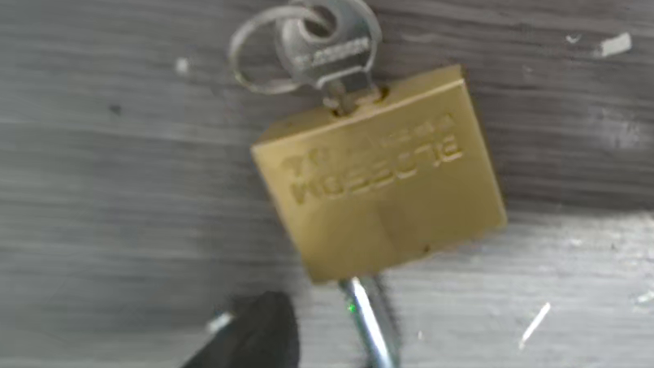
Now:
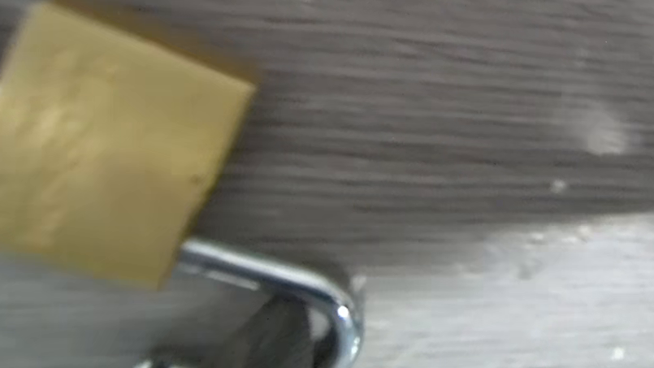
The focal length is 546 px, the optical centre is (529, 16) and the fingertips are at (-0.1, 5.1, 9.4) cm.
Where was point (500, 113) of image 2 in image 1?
out of view
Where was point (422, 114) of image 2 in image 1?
[612, 166]
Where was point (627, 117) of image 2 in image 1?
out of view
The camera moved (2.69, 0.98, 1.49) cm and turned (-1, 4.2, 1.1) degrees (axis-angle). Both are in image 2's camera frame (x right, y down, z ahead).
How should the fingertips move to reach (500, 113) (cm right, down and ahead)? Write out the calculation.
Match in image 1: out of view, so can't triangulate
Depth ≈ 9.7 cm
Right of the camera = (x - centre x) · depth / focal length = (500 - 529) · 9.7 / 546 = -0.5 cm
Down from the camera = (y - centre y) · depth / focal length = (113 - 16) · 9.7 / 546 = 1.7 cm
From the fingertips = (right, down, depth) - fingertips = (-0.5, 1.7, 9.7) - (-0.1, 5.1, 9.4) = (-0.4, -3.4, 0.3) cm
Would closing now pinch that exact spot? no
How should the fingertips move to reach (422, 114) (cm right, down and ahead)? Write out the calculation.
Match in image 1: (612, 166)
Lens distortion: small
Corrected for the turn = (612, 166) rotated by (1, -4.2, -1.1) degrees = (574, 153)
Shift in x = 574 - 422 = 152 px
Pixels from centre = 574 - 529 = 45 px
Depth = (focal length · move right - pixels from centre · move ahead) / shift = (546 · 2.69 - 45 · 1.49) / 152 = (1468.74 - 67.05) / 152 = 1401.69 / 152 = 9.2 cm
Right of the camera ≈ -1.8 cm
Down from the camera ≈ 1.5 cm
From the fingertips = (right, down, depth) - fingertips = (-1.8, 1.5, 9.2) - (-0.1, 5.1, 9.4) = (-1.7, -3.6, -0.2) cm
Would closing now pinch that exact spot? no
